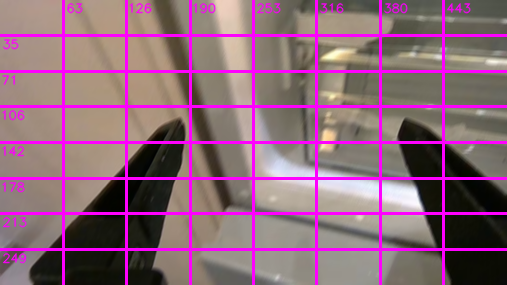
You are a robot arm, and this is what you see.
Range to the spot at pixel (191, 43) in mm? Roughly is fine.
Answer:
Close to 212 mm.
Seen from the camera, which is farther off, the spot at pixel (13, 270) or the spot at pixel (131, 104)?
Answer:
The spot at pixel (13, 270) is deeper.
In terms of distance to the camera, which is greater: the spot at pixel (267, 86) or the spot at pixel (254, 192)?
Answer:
The more distant is the spot at pixel (254, 192).
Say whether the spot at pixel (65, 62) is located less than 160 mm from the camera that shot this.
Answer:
no
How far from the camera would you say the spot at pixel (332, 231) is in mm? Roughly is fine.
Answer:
The camera is 283 mm from the spot at pixel (332, 231).
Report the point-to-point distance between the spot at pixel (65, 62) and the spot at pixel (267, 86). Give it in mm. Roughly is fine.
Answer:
Estimated: 215 mm.
